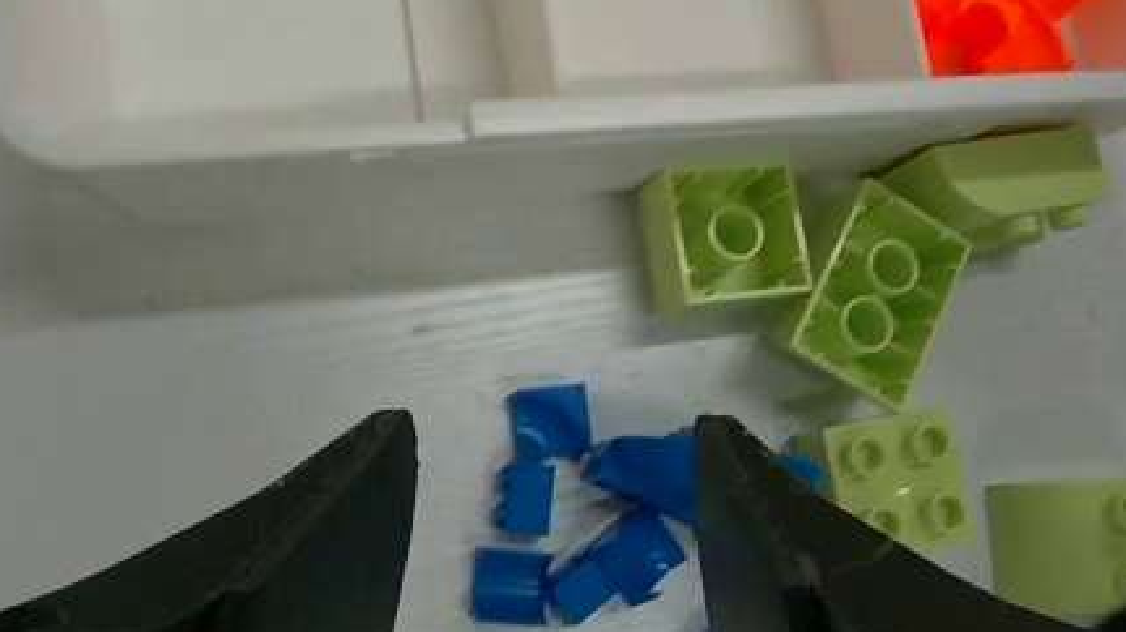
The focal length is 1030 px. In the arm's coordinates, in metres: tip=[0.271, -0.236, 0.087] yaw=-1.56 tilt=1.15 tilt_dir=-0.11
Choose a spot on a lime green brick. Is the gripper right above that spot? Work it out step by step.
Lime green brick: at (1080, 547)
Spot straight below the gripper: (485, 485)
Error right in the image ≈ 0.143 m
Error up in the image ≈ -0.014 m
Image right, in the arm's axes = (cos(yaw), sin(yaw)) = (cos(-1.56), sin(-1.56)) = (0.011, -1.000)
Image up, in the arm's axes = (-sin(yaw), cos(yaw)) = (1.000, 0.011)
Move = error right × image right + error up × image up = 0.143 × (0.011, -1.000) + (-0.014) × (1.000, 0.011) = (-0.012, -0.143) m
New position = tip + move = (0.271, -0.236) + (-0.012, -0.143) = (0.259, -0.379) m
Length of the move = √((-0.012)² + (-0.143)²) = 0.144 m
Lined up (within 0.02 m)? 0.144 ≥ 0.02, so no
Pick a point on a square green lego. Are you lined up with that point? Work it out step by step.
Square green lego: at (719, 225)
Spot straight below the gripper: (485, 485)
Error right in the image ≈ 0.050 m
Error up in the image ≈ 0.059 m
Image right, in the arm's axes = (cos(yaw), sin(yaw)) = (cos(-1.56), sin(-1.56)) = (0.011, -1.000)
Image up, in the arm's axes = (-sin(yaw), cos(yaw)) = (1.000, 0.011)
Move = error right × image right + error up × image up = 0.050 × (0.011, -1.000) + 0.059 × (1.000, 0.011) = (0.060, -0.049) m
New position = tip + move = (0.271, -0.236) + (0.060, -0.049) = (0.331, -0.285) m
Length of the move = √(0.060² + (-0.049)²) = 0.077 m
Lined up (within 0.02 m)? 0.077 ≥ 0.02, so no
